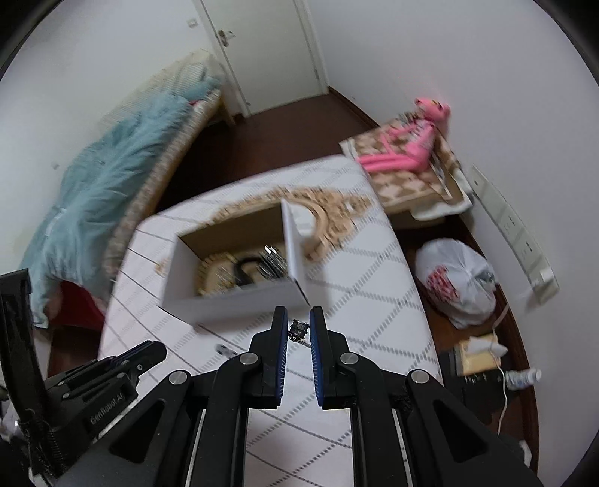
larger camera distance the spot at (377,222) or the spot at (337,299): spot at (377,222)
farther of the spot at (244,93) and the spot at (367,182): spot at (244,93)
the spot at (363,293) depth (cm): 27.1
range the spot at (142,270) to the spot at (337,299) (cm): 40.6
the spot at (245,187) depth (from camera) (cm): 46.9
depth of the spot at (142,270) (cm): 41.4
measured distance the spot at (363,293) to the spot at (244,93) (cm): 245.9
